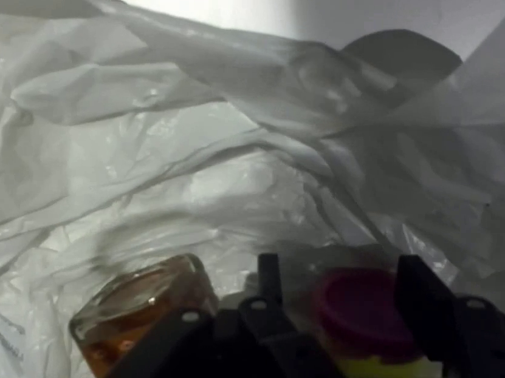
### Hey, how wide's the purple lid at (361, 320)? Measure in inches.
Probably around 1.1 inches.

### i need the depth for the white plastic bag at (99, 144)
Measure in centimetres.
I'd estimate 17.7 centimetres.

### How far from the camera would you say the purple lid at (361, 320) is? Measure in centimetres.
Maybe 16.1 centimetres.

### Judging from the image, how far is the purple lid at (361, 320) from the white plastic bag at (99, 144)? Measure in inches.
approx 4.8 inches

